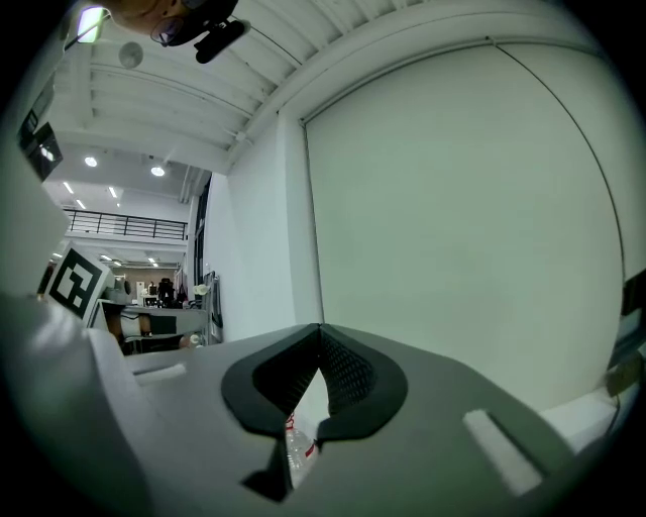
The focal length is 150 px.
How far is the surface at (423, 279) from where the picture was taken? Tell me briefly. Approximately 52.3 cm.
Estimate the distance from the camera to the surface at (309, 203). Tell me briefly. It's 92.1 cm away.
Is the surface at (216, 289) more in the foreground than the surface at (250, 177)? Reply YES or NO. NO
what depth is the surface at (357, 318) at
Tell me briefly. Estimated at 68.3 cm.
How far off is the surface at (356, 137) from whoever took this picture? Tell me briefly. It's about 74.2 cm away.
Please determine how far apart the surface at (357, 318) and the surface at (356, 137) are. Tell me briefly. approx 97.5 cm
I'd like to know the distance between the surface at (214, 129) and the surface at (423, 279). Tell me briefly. That's roughly 212.4 cm.
